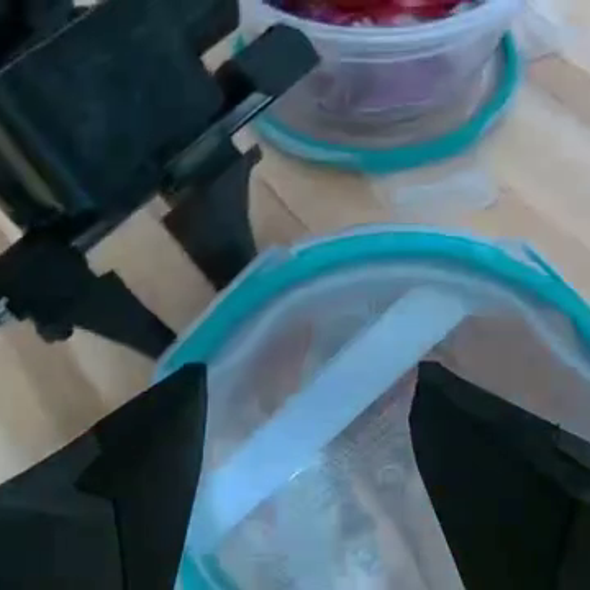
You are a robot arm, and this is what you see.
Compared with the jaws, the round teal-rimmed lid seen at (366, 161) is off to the right.
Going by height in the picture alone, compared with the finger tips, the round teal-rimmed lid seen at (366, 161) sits higher.
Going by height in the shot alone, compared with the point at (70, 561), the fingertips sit higher.
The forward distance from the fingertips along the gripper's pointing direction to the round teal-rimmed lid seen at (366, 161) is 7.2 inches.
